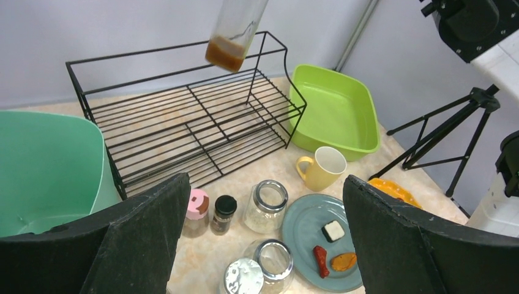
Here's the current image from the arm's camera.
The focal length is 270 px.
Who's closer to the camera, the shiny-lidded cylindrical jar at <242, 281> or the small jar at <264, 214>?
the shiny-lidded cylindrical jar

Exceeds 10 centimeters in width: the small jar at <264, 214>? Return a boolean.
false

